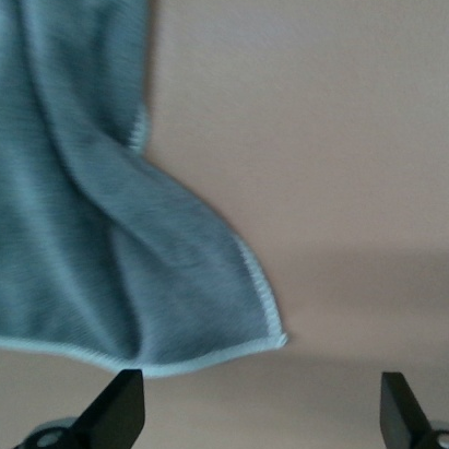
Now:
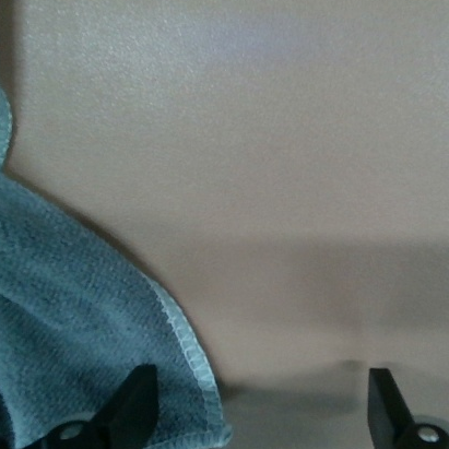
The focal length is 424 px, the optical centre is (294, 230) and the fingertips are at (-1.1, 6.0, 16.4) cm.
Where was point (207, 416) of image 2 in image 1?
[269, 328]
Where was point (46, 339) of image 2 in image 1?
[165, 272]
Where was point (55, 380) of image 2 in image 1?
[170, 299]
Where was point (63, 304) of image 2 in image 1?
[179, 248]
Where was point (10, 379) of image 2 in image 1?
[143, 296]
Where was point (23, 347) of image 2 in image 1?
[151, 276]
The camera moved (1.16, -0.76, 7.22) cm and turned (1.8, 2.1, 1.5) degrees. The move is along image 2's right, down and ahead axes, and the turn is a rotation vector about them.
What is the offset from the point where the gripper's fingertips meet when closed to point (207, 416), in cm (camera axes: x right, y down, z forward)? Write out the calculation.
Same point in image 1: (269, 328)
Lens distortion: small
With the camera's turn undone = (269, 328) rotated by (-1.8, -2.1, -1.5) degrees = (256, 343)
Parallax in y = 343 − 416 = -73 px
Pixels from centre = 343 − 230 = 113 px
Depth = (focal length × move down − pixels from centre × move ahead) ÷ parallax = (424 × (-0.76) − 113 × 7.22) ÷ (-73) = (-322.24 − 815.86) ÷ (-73) = -1138.1 ÷ (-73) = 15.6 cm
Right of the camera = (x − centre x) × depth ÷ focal length = (207 − 294) × 15.6 ÷ 424 = -3.2 cm
Down from the camera = (y − centre y) × depth ÷ focal length = (416 − 230) × 15.6 ÷ 424 = 6.8 cm
From the fingertips = (right, down, depth) − fingertips = (-3.2, 6.8, 15.6) − (-1.1, 6.0, 16.4) = (-2.1, 0.8, -0.8) cm
Would closing now pinch that exact spot? maybe
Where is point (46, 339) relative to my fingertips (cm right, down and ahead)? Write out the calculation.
Same point in image 1: (165, 272)
Lens distortion: small
With the camera's turn undone = (165, 272) rotated by (-1.8, -2.1, -1.5) degrees = (149, 290)
Parallax in x = 149 − 46 = 103 px
Pixels from centre = 149 − 294 = -145 px
Depth = (focal length × move right − pixels from centre × move ahead) ÷ parallax = (424 × 1.16 − (-145) × 7.22) ÷ 103 = (491.84 − (-1046.9)) ÷ 103 = 1538.74 ÷ 103 = 14.9 cm
Right of the camera = (x − centre x) × depth ÷ focal length = (46 − 294) × 14.9 ÷ 424 = -8.7 cm
Down from the camera = (y − centre y) × depth ÷ focal length = (339 − 230) × 14.9 ÷ 424 = 3.8 cm
From the fingertips = (right, down, depth) − fingertips = (-8.7, 3.8, 14.9) − (-1.1, 6.0, 16.4) = (-7.6, -2.2, -1.5) cm
Would closing now pinch that exact spot? no
